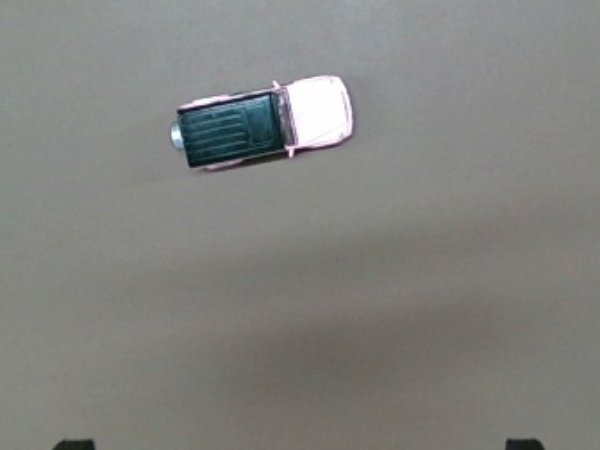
the pink jeep toy at pixel (261,124) further than 0.9 m from cam Answer: No
How far does the spot at pixel (243,147) lie from the point of view of this shot, in m? Answer: 0.512 m
Judging from the image, how far is the pink jeep toy at pixel (261,124) from the spot at pixel (72,40), in m? Answer: 0.163 m
Estimate how far from the lens the spot at pixel (554,74) is. (Unit: m) Answer: 0.512 m
